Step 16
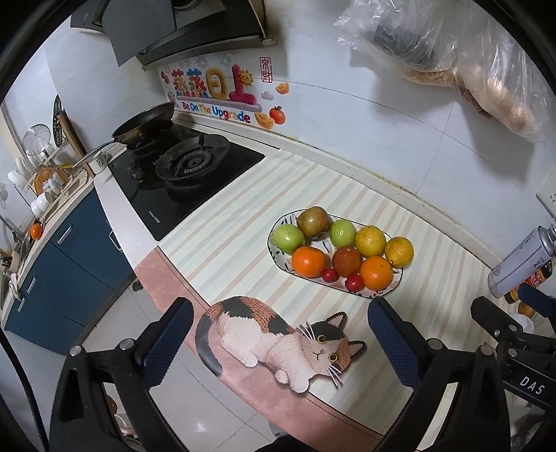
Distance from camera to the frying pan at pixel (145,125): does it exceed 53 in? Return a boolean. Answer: false
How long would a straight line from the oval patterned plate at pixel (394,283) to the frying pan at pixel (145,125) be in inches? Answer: 37.0
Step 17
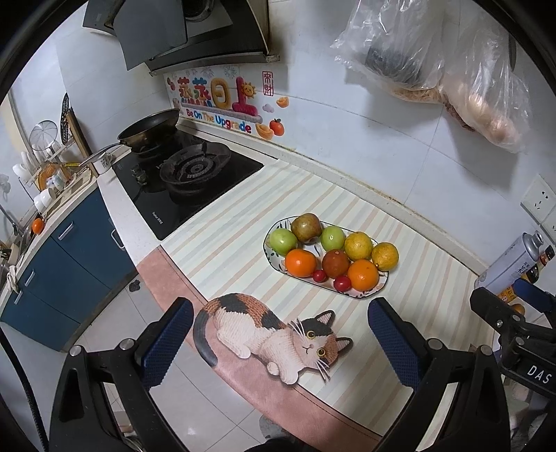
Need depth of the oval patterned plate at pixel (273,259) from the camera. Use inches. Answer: 17.5
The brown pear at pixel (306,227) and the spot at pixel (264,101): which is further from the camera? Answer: spot at pixel (264,101)
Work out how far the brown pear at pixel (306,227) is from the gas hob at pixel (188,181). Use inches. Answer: 16.2
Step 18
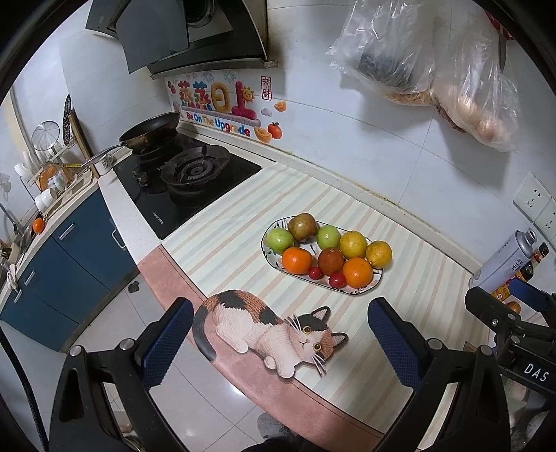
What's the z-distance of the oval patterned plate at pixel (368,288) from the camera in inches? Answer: 15.6
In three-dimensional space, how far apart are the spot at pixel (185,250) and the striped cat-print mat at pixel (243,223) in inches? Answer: 6.6
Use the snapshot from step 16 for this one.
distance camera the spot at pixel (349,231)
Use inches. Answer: 15.5
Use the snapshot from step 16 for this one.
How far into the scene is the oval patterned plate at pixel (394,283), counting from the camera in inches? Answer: 14.0
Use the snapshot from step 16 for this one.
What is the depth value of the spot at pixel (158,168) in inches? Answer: 22.4
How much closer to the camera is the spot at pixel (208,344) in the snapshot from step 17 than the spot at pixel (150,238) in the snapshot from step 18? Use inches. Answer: 6.6
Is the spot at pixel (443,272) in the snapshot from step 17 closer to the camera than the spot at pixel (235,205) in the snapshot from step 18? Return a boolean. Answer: true
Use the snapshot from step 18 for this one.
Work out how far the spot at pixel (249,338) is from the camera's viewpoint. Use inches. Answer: 14.6
